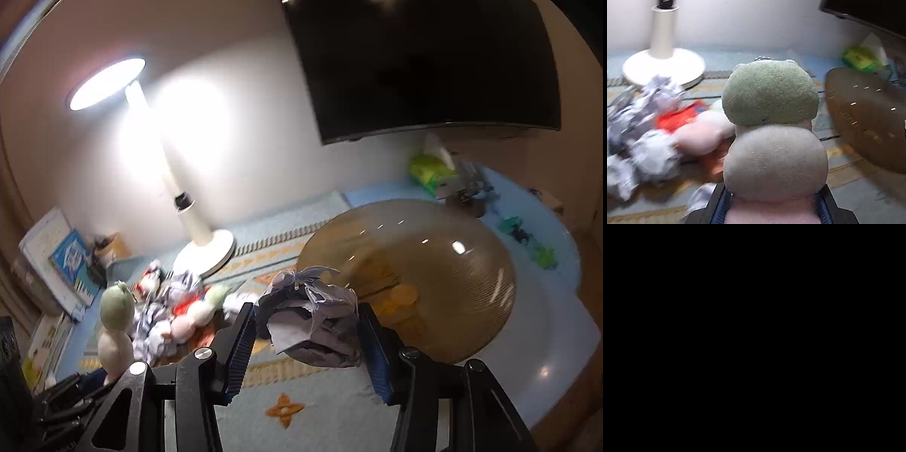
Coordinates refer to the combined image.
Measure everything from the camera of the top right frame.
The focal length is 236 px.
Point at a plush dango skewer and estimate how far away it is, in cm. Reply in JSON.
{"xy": [773, 164], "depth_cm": 10.0}
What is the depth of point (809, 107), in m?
0.117
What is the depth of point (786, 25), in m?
0.553
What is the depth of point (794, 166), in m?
0.101
